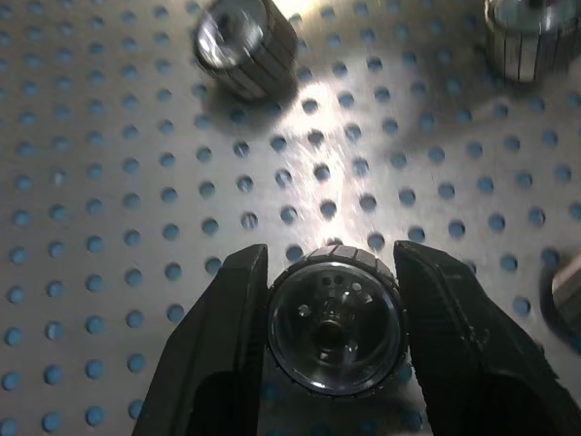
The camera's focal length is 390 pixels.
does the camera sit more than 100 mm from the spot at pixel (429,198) yes
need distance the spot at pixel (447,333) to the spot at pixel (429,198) roughly 78 mm
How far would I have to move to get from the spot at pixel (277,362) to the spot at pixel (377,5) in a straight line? roughly 154 mm
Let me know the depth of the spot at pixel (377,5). roughly 168 mm
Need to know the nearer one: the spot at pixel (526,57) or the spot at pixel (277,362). the spot at pixel (277,362)
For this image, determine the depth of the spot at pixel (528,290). roughly 127 mm
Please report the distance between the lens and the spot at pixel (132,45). roughly 173 mm
